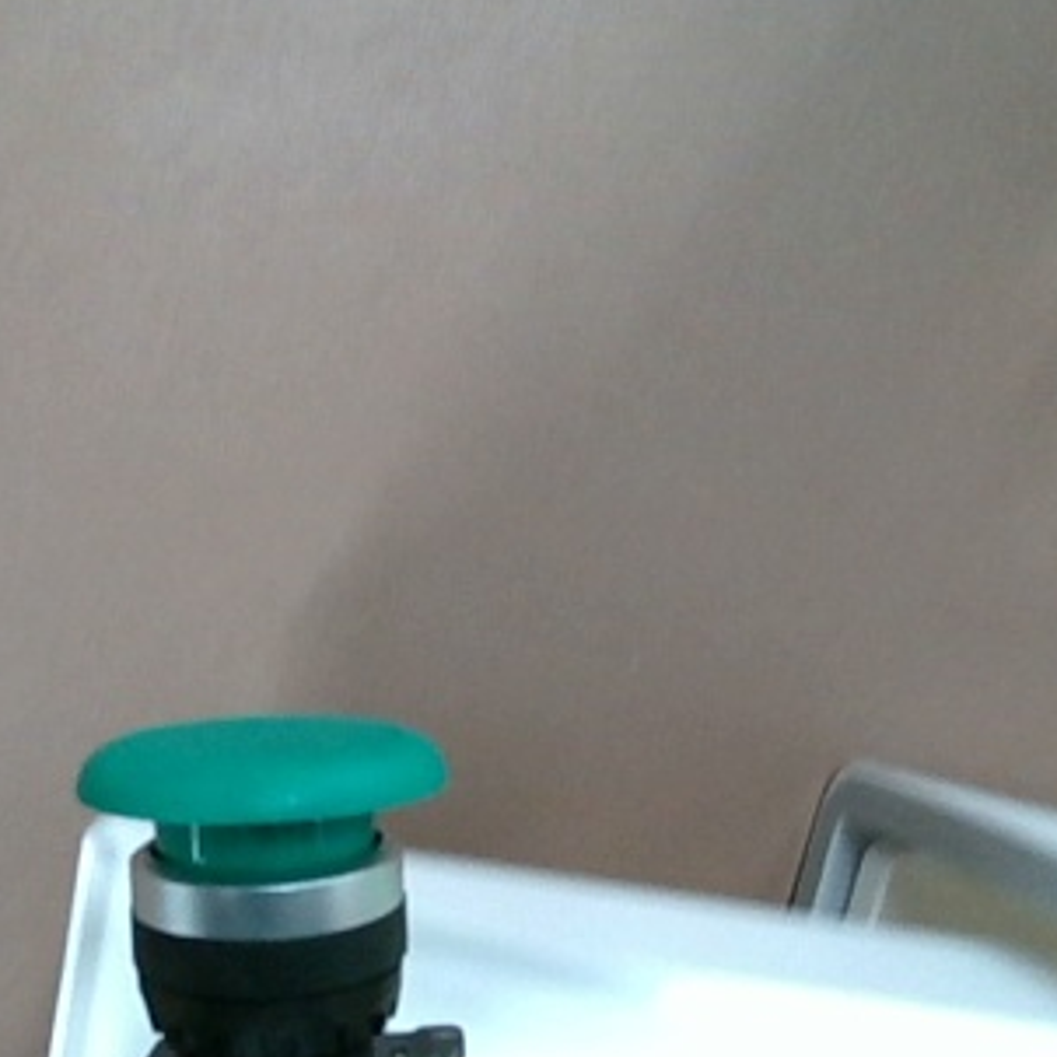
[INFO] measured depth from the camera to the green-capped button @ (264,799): 13.3 centimetres.
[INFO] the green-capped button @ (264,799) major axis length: 3.5 centimetres.
